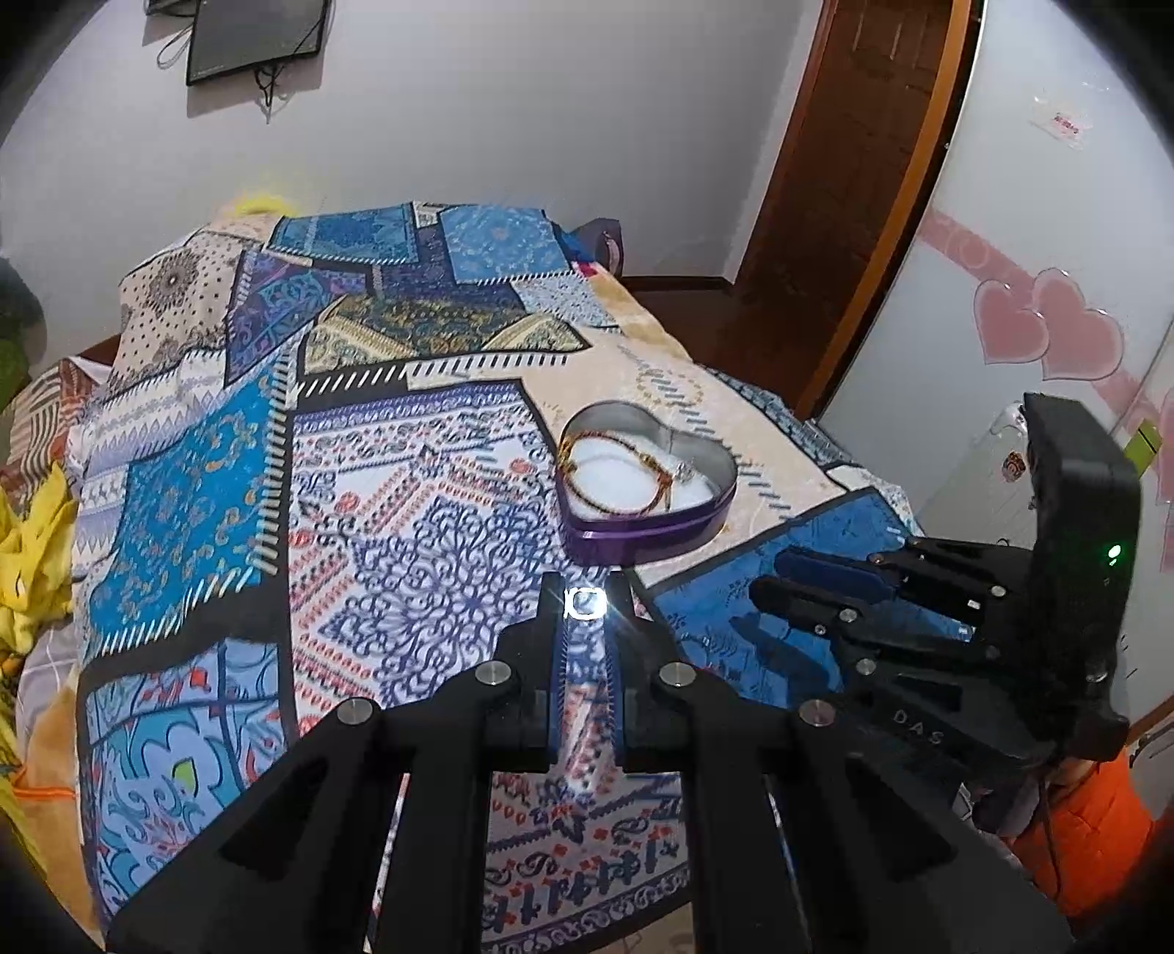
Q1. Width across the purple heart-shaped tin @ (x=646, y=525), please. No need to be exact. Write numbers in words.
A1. Nine centimetres

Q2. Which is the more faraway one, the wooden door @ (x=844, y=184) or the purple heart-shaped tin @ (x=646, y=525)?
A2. The wooden door

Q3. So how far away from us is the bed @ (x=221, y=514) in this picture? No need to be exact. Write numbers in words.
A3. Nineteen centimetres

